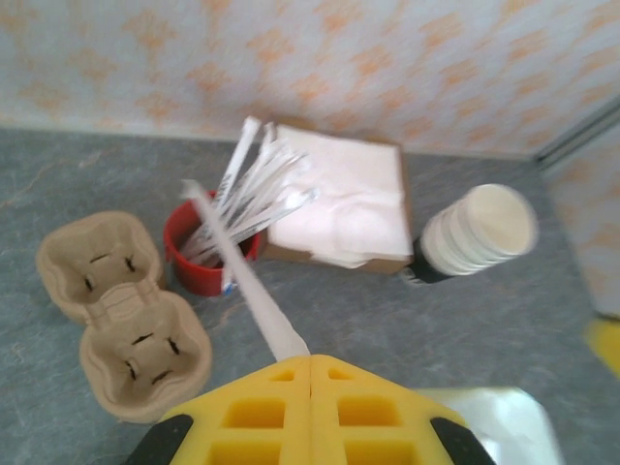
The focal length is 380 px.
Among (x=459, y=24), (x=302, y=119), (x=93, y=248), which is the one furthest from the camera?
(x=302, y=119)

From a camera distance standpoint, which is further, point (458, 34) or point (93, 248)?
point (458, 34)

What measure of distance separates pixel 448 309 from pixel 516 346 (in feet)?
0.420

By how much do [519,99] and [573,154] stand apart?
0.745ft

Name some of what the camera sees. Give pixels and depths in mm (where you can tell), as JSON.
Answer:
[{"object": "wrapped straw", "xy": [263, 308]}, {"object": "red cup", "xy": [199, 276], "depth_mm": 419}]

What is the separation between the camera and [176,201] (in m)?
0.538

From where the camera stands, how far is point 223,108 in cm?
57.2

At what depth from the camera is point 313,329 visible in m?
0.518

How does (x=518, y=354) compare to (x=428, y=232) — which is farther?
(x=518, y=354)

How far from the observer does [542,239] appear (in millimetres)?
704

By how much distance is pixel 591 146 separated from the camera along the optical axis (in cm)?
73.2

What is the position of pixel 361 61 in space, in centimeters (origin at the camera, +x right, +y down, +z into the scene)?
(7.8, -23.8, 52.5)

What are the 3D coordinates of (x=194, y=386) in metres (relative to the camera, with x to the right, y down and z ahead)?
(-0.102, 0.140, 0.348)

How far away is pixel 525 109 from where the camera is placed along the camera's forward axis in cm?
67.2

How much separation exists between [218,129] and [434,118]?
1.213 feet

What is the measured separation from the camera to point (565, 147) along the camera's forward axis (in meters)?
0.762

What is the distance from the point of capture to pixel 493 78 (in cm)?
58.8

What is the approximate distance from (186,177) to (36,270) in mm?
221
